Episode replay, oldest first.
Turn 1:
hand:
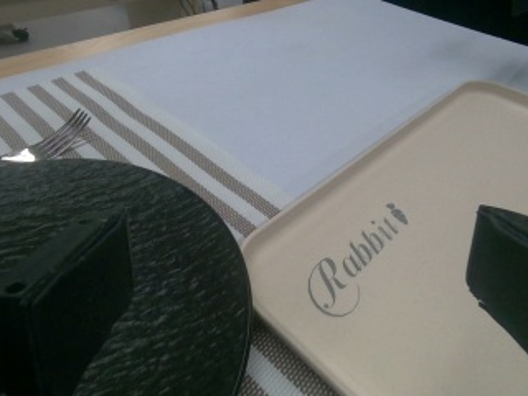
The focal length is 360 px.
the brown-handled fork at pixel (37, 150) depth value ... 0.264 meters
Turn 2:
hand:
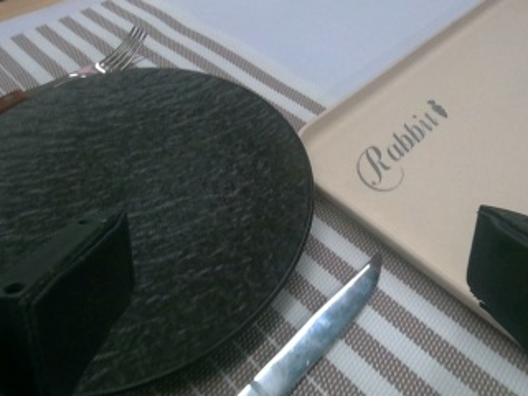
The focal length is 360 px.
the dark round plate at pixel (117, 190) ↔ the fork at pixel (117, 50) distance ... 0.166 meters
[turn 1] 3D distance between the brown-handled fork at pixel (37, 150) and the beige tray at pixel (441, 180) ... 0.307 meters
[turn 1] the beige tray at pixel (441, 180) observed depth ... 0.276 meters
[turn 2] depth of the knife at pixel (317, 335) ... 0.169 meters
